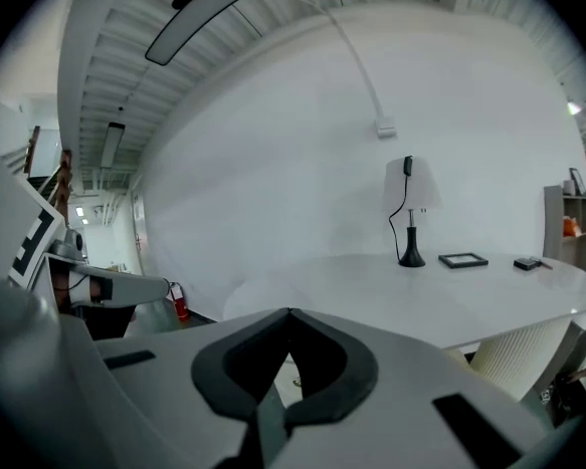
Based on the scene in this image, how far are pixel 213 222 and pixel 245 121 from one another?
30.61 inches

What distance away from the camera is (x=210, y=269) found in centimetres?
120.9

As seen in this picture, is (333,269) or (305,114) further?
(305,114)

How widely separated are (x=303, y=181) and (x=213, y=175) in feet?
2.416

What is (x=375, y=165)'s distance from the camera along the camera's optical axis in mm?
618

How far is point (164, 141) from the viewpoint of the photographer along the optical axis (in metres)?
1.414

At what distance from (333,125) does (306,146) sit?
17.8 centimetres

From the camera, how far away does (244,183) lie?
93.3 cm

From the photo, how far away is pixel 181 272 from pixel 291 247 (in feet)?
4.756

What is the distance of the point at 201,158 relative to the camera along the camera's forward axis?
109.5cm

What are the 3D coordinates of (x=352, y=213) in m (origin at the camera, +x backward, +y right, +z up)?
(-0.694, 0.283, 0.101)

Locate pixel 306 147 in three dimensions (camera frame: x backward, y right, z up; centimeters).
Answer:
(-74.0, 6.9, 46.4)

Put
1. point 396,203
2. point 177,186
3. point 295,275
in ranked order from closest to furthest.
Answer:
point 396,203 < point 295,275 < point 177,186

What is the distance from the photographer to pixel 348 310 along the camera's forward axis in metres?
0.303

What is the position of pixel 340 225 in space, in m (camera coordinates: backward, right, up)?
(-0.726, 0.232, 0.045)

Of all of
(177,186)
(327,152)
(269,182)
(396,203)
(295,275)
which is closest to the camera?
(396,203)

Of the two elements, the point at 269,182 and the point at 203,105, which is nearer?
the point at 269,182

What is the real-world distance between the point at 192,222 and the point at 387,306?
1496 mm

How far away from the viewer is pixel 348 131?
2.102ft

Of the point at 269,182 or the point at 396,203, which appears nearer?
the point at 396,203

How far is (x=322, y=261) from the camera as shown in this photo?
0.693 m

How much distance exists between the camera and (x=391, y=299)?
0.305 metres

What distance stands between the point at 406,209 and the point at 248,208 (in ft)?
2.754
